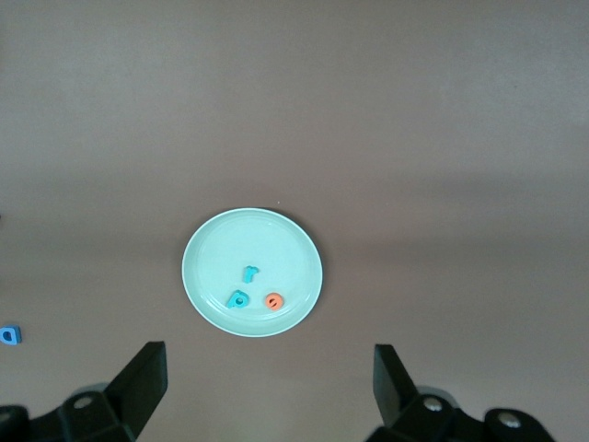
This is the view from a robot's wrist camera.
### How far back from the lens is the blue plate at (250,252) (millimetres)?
509 millimetres

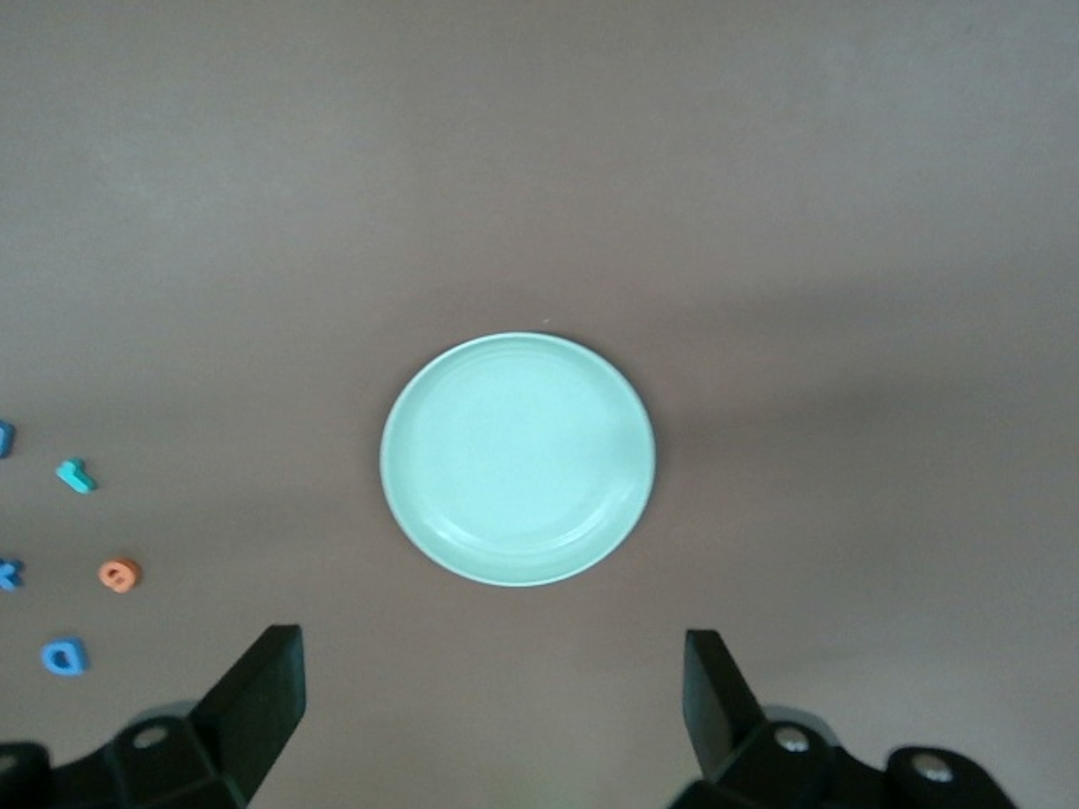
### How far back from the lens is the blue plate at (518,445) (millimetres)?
489 millimetres

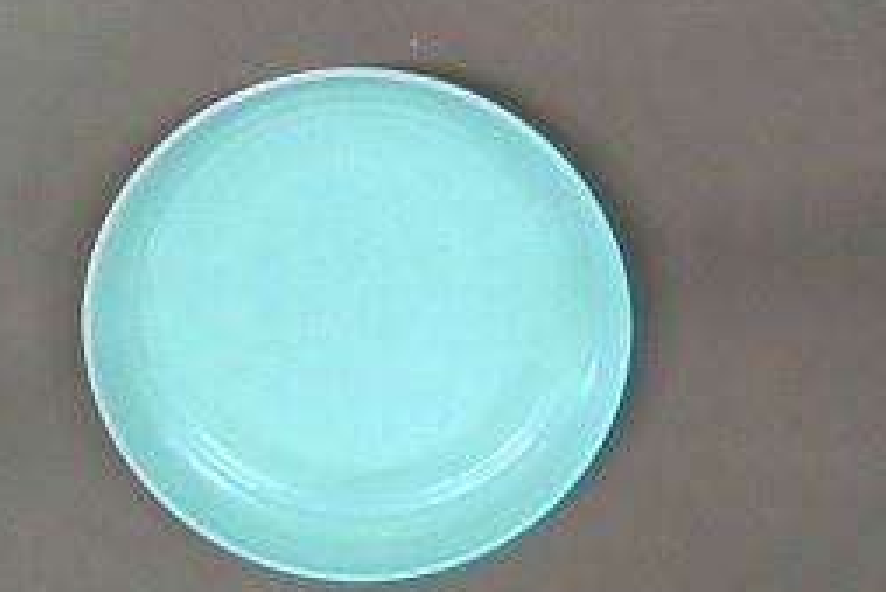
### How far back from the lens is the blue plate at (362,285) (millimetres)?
501 millimetres

